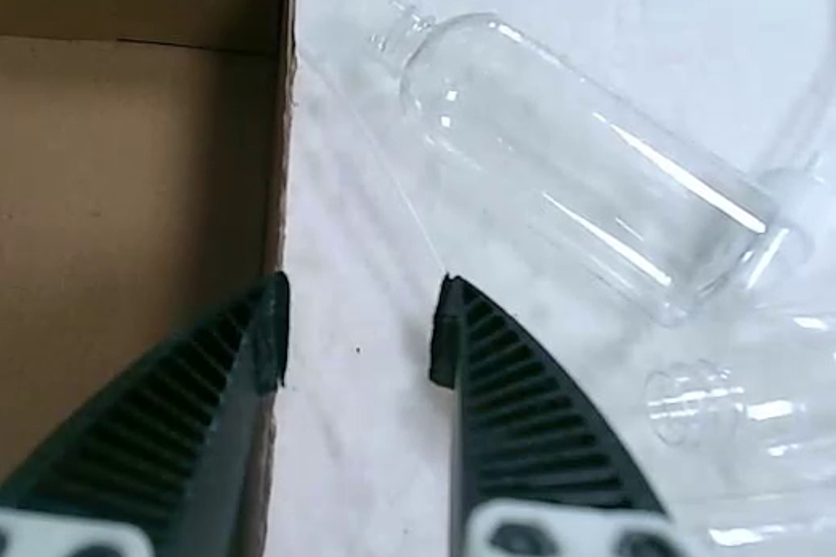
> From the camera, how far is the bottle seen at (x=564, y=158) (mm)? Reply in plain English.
The z-distance from the camera to the bottle seen at (x=564, y=158) is 223 mm.
